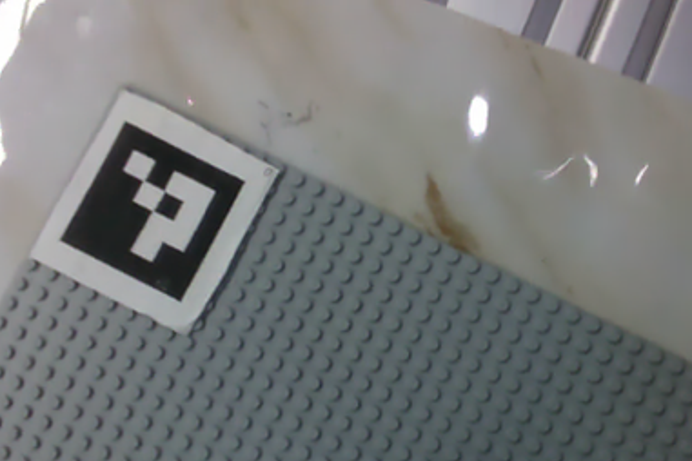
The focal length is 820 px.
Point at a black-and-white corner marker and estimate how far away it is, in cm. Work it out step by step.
Location: (158, 205)
Edge pixels: (110, 296), (199, 127)
Span in the image = sqrt((199 - 110)**2 + (296 - 127)**2) = 191 px
Real span ~ 7.0 cm
Distance = focal length * real span / span in the image = 820 * 7.0 / 191 = 30.1 cm
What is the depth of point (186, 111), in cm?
30.6
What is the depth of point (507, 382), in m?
0.292
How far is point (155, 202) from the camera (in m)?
0.301
